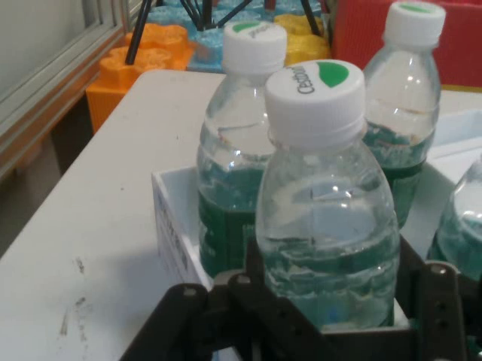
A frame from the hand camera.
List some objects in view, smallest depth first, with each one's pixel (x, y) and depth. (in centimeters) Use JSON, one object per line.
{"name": "white box", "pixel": [458, 140], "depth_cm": 42.5}
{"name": "orange toy block", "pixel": [115, 78], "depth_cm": 79.5}
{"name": "red box", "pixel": [359, 24], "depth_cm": 87.2}
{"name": "orange toy block", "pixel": [173, 38], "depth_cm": 93.4}

